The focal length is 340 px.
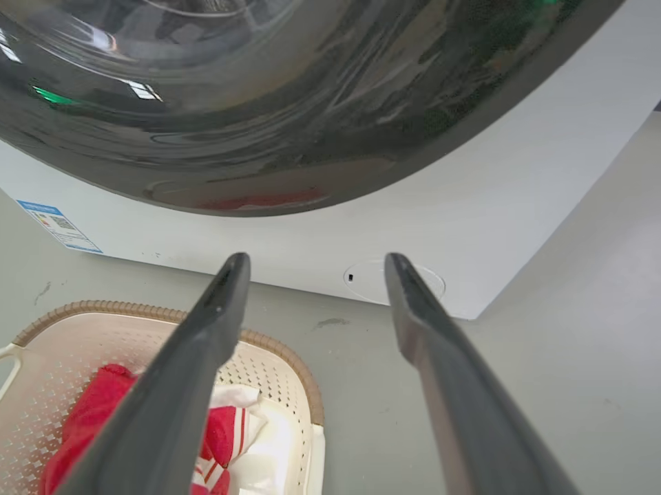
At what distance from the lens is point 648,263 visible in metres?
0.538

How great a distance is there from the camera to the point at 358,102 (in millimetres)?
187

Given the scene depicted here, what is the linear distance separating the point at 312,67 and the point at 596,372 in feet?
1.644

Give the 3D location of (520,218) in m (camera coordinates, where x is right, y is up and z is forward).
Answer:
(0.151, 0.023, 0.280)

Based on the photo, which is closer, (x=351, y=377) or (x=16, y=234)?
(x=351, y=377)

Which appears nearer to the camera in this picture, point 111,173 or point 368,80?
point 368,80

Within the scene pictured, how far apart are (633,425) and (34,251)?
3.015ft

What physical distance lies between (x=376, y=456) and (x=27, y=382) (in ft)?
1.223

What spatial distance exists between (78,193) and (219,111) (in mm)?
277

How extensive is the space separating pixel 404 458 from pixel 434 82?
0.385m

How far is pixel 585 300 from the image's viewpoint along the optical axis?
1.648 ft

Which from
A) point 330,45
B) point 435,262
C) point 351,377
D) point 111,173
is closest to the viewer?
point 330,45

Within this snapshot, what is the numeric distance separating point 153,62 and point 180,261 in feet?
0.996

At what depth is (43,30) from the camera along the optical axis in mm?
228

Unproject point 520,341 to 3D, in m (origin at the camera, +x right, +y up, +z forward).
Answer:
(0.249, -0.124, 0.464)

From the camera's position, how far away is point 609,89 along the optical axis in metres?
0.186

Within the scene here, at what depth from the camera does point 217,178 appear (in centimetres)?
25.7

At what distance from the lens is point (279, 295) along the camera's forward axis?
503 millimetres

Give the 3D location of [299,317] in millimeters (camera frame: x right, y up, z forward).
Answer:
(-45, -98, 483)

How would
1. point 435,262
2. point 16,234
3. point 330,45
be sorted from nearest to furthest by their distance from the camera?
point 330,45
point 435,262
point 16,234

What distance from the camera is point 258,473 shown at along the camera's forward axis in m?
0.368

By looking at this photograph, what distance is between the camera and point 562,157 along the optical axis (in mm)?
227

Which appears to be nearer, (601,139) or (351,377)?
(601,139)
